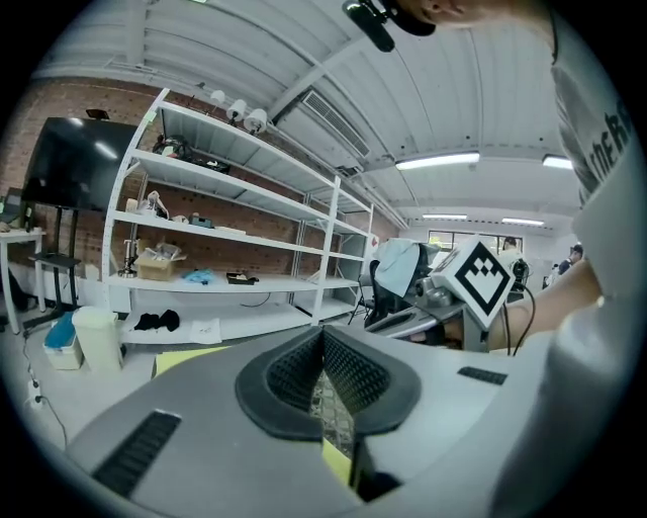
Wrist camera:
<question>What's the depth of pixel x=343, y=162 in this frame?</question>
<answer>2.253 m</answer>
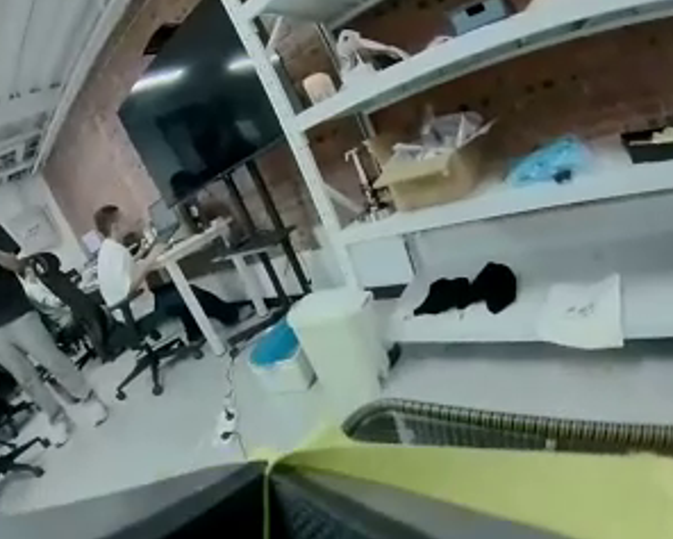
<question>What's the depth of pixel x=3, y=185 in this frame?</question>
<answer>3.262 m</answer>
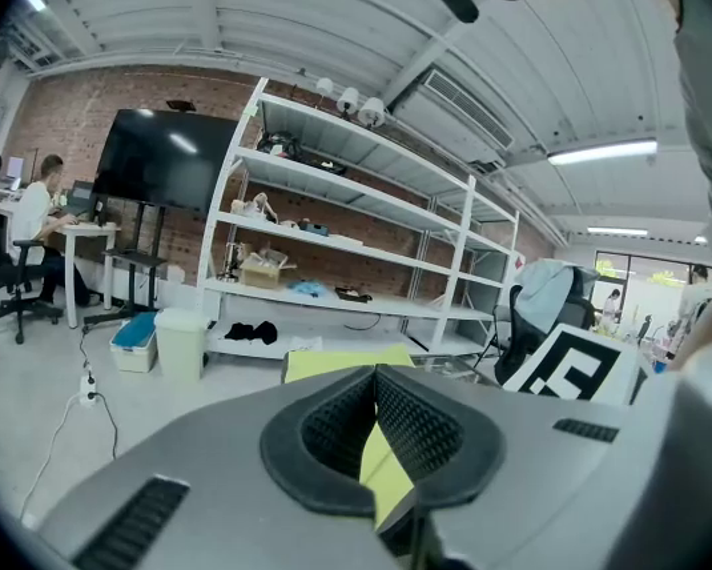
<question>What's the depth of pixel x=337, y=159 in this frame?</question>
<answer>1.708 m</answer>
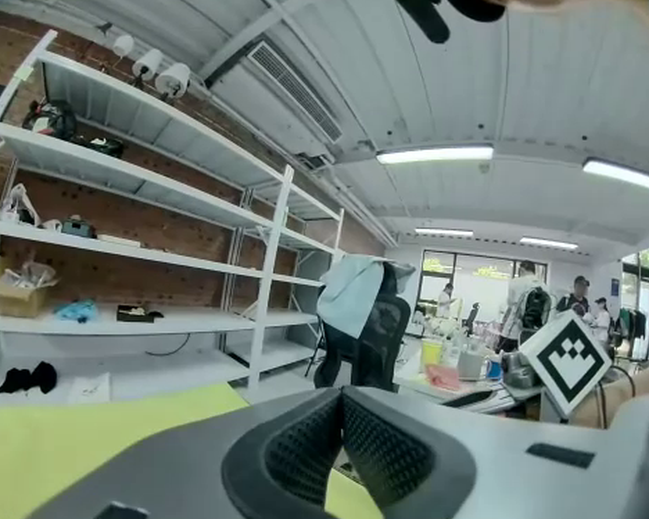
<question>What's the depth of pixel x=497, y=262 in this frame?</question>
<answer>4.356 m</answer>
